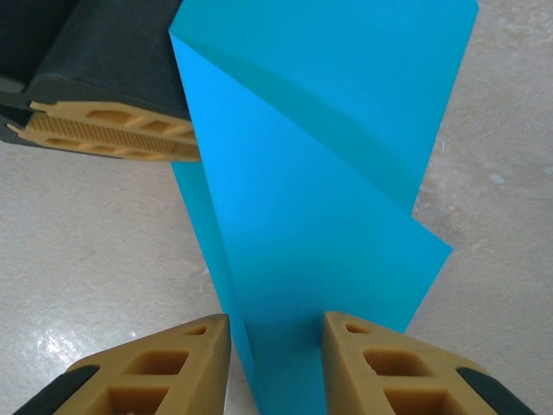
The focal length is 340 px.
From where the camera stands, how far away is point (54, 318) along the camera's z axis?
122 millimetres

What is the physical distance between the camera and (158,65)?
6.6 centimetres

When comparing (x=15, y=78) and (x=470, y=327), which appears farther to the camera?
(x=470, y=327)

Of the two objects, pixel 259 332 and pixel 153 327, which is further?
pixel 153 327

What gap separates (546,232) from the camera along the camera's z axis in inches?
4.72

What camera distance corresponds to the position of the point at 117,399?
6.0 cm

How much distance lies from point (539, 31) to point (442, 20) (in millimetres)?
47

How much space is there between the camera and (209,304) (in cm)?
12.0

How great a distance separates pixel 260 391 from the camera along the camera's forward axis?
0.334ft

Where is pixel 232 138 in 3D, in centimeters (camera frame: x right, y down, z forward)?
(-1.0, -1.6, 7.9)

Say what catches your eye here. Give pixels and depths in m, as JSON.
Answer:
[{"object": "paper", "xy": [329, 199], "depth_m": 0.091}]

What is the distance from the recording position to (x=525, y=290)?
0.12 m

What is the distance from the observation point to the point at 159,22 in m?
0.07

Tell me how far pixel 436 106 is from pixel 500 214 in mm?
45

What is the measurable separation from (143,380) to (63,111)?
0.05m

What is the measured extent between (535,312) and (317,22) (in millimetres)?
118

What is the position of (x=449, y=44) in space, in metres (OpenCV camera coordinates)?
(0.065, -0.059, 0.124)

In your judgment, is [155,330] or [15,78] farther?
[155,330]
